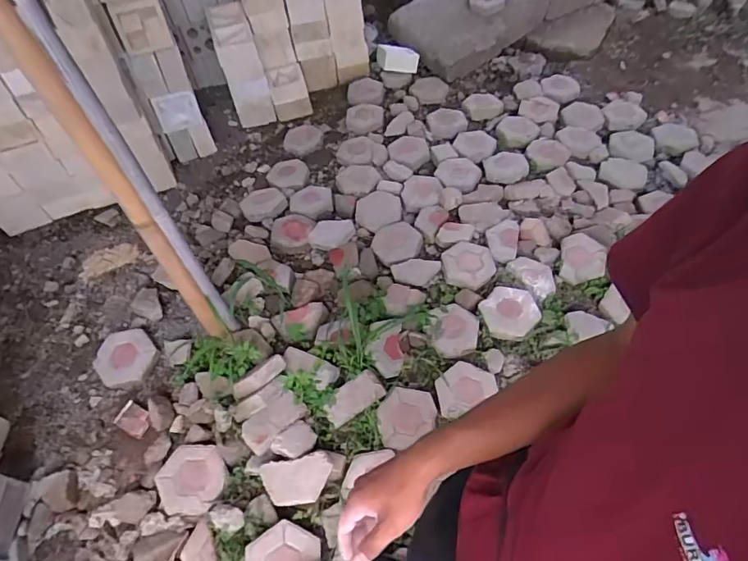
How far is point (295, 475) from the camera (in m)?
1.39
